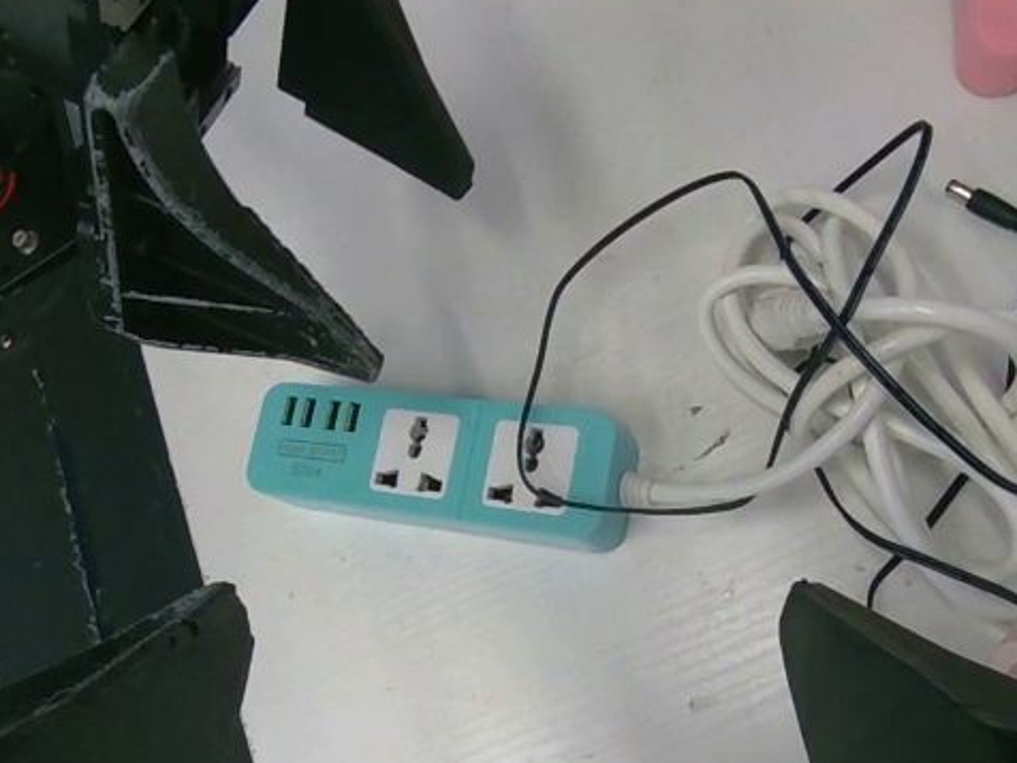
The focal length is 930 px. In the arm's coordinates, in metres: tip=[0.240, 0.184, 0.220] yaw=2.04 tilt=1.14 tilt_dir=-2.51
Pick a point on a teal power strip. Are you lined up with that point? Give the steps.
Teal power strip: at (394, 456)
Going straight down, the gripper lands at: (705, 664)
Gap right in the image ≈ -0.114 m
Gap up in the image ≈ 0.081 m
Image right, in the arm's axes = (cos(yaw), sin(yaw)) = (cos(2.04), sin(2.04)) = (-0.452, 0.892)
Image up, in the arm's axes = (-sin(yaw), cos(yaw)) = (-0.892, -0.452)
Move = gap right × image right + gap up × image up = -0.114 × (-0.452, 0.892) + 0.081 × (-0.892, -0.452) = (-0.021, -0.138) m
New position = tip + move = (0.240, 0.184) + (-0.021, -0.138) = (0.219, 0.046) m
Length of the move = √((-0.021)² + (-0.138)²) = 0.140 m
Lined up (within 0.02 m)? 0.140 ≥ 0.02, so no
